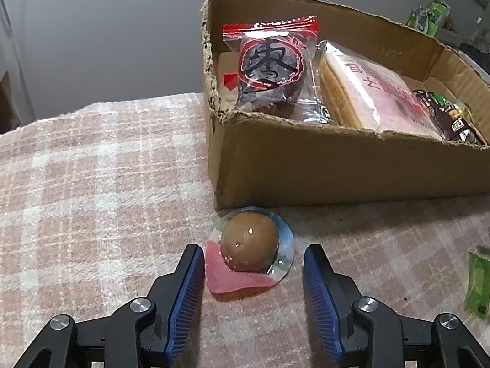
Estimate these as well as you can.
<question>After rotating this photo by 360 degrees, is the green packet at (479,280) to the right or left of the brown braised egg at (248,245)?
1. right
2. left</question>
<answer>1.</answer>
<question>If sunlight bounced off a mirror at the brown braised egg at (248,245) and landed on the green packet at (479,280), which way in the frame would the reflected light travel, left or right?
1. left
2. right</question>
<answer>2.</answer>
